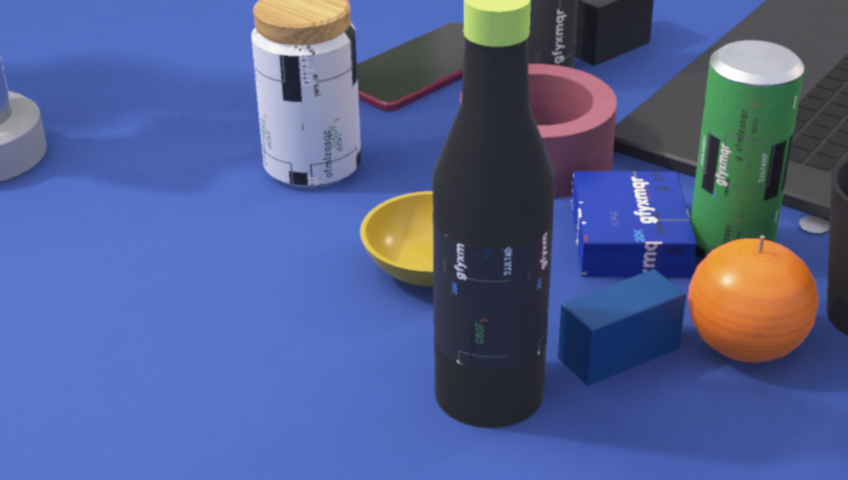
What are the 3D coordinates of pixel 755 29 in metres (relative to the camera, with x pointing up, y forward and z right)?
(0.172, 1.069, 0.271)

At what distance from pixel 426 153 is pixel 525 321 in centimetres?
29.7

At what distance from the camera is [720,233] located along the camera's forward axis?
0.79m

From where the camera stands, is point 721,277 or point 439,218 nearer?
point 439,218

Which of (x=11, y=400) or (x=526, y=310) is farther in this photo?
(x=11, y=400)

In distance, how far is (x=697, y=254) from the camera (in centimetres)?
81.4

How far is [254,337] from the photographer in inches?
29.86

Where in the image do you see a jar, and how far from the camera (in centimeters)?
(307, 90), 84.7 centimeters

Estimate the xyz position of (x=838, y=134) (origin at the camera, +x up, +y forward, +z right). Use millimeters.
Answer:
(74, 921, 292)

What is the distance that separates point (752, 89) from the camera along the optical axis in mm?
735

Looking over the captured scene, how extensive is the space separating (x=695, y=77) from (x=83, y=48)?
497 millimetres

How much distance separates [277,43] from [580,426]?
0.32m

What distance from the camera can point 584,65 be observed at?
41.14 inches

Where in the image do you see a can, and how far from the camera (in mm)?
(745, 143), 755 mm

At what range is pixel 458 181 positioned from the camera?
0.62 meters

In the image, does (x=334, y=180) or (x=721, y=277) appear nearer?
(x=721, y=277)

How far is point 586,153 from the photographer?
2.852 ft

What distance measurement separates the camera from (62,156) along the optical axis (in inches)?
36.80

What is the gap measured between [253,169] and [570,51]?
0.26 meters
